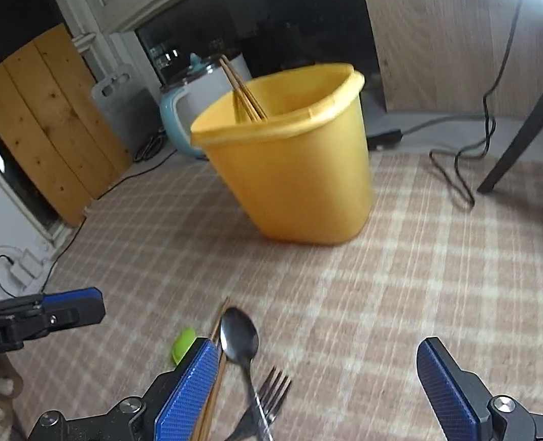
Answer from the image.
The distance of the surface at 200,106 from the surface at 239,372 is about 42.9 cm.
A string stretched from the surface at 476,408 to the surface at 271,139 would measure 19.5 cm.
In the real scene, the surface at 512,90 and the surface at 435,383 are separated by 44.7 cm, point to point.
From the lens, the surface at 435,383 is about 8.1 cm away.
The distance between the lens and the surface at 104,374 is 29.0 cm.
